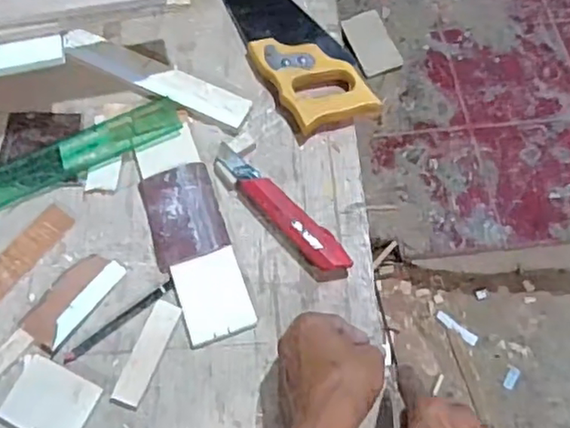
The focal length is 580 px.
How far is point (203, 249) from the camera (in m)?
0.570
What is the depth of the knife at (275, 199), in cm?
58.5
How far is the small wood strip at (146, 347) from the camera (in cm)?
51.8
